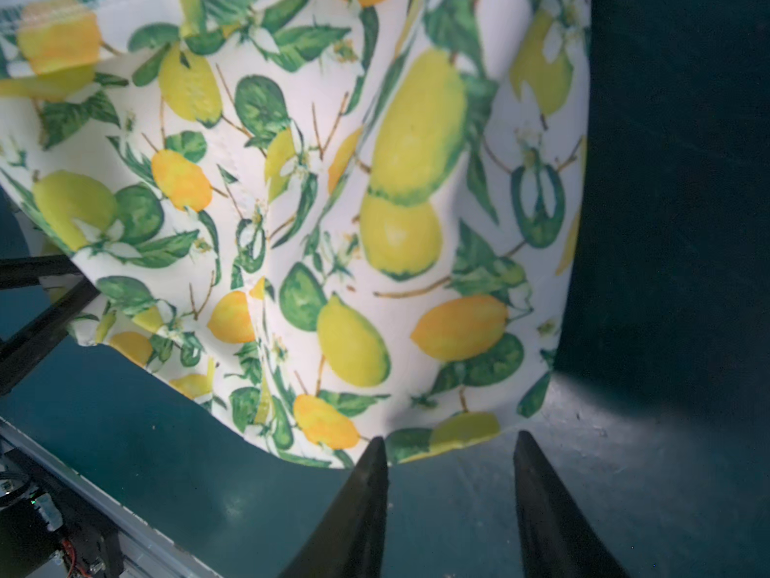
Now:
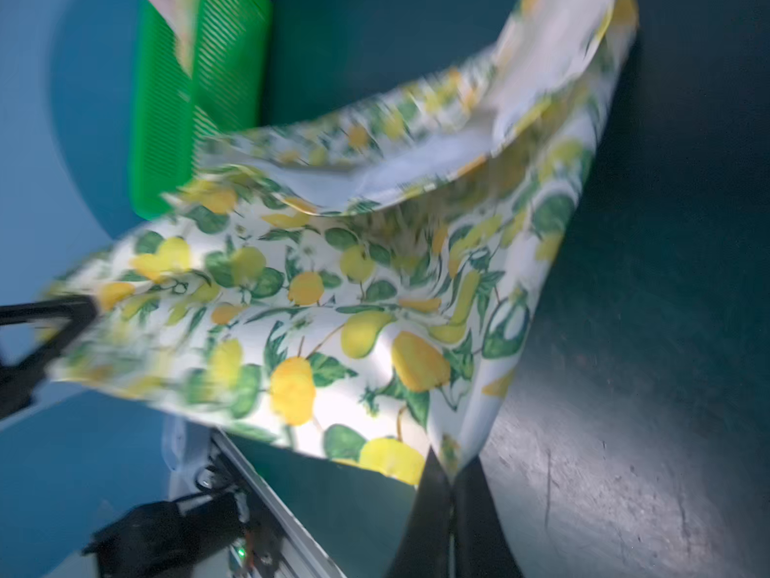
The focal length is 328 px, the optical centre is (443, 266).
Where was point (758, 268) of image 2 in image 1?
out of view
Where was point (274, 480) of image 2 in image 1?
[88, 463]
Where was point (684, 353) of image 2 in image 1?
[673, 48]
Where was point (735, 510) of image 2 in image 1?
[756, 329]
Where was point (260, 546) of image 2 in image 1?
[89, 551]
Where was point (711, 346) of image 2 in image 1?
[729, 12]
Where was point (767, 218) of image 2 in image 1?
out of view
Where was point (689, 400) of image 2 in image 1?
[682, 147]
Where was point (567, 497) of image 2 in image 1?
hidden
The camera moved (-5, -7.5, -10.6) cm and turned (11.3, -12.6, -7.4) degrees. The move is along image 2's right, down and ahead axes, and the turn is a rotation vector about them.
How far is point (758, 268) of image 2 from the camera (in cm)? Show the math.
Same point in image 1: out of view, so can't triangulate
Depth by eye ~ 17.0 cm
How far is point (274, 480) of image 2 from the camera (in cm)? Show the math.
Same point in image 1: (88, 463)
Lens distortion: small, but non-square pixels can throw off triangulation
Depth by eye ~ 42.9 cm
